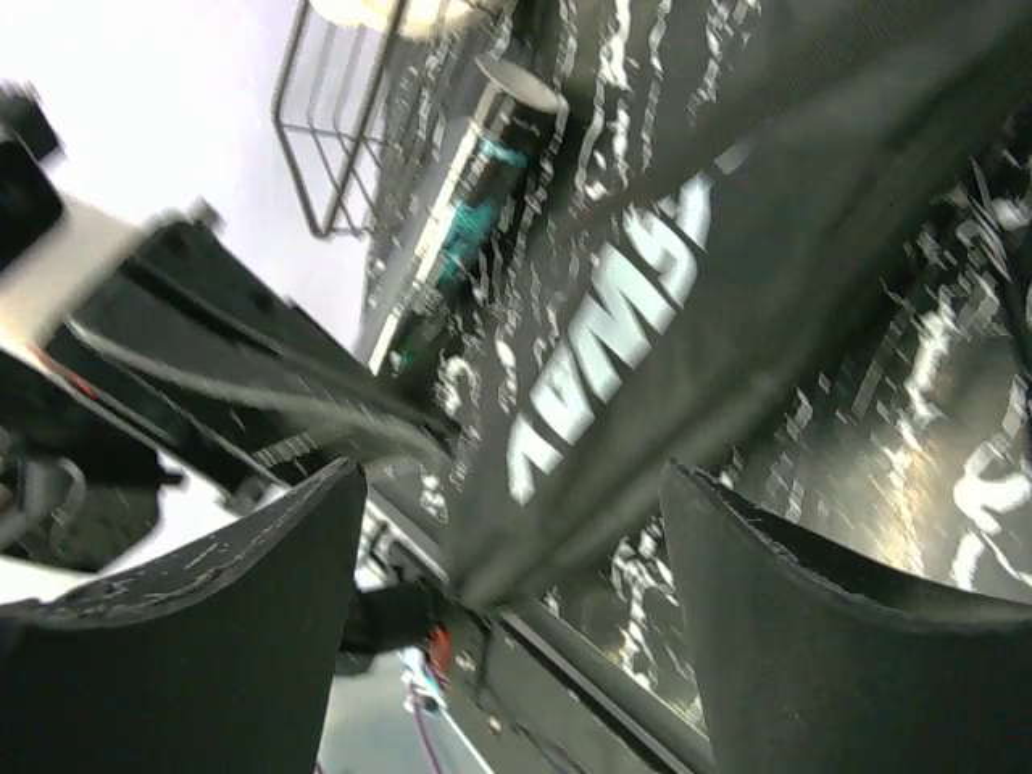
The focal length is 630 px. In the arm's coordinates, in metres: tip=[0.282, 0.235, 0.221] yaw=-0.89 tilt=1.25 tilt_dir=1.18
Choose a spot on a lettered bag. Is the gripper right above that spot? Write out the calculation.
Lettered bag: pixel (645, 291)
Where the gripper would land: (920, 467)
Offset right in the picture ≈ -0.112 m
Offset up in the picture ≈ 0.096 m
Picture right, in the arm's axes = (cos(yaw), sin(yaw)) = (cos(-0.89), sin(-0.89)) = (0.629, -0.777)
Picture up, in the arm's axes = (-sin(yaw), cos(yaw)) = (0.777, 0.629)
Move = offset right × picture right + offset up × picture up = -0.112 × (0.629, -0.777) + 0.096 × (0.777, 0.629) = (0.004, 0.147) m
Goal = tip + move = (0.282, 0.235) + (0.004, 0.147) = (0.286, 0.382) m
Length of the move = √(0.004² + 0.147²) = 0.147 m
Lined up (within 0.02 m)? 0.147 ≥ 0.02, so no
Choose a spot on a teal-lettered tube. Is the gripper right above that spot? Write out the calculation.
Teal-lettered tube: pixel (478, 178)
Where the gripper would land: (920, 467)
Offset right in the picture ≈ -0.264 m
Offset up in the picture ≈ 0.217 m
Picture right, in the arm's axes = (cos(yaw), sin(yaw)) = (cos(-0.89), sin(-0.89)) = (0.629, -0.777)
Picture up, in the arm's axes = (-sin(yaw), cos(yaw)) = (0.777, 0.629)
Move = offset right × picture right + offset up × picture up = -0.264 × (0.629, -0.777) + 0.217 × (0.777, 0.629) = (0.003, 0.342) m
Goal = tip + move = (0.282, 0.235) + (0.003, 0.342) = (0.285, 0.577) m
Length of the move = √(0.003² + 0.342²) = 0.342 m
Lined up (within 0.02 m)? 0.342 ≥ 0.02, so no
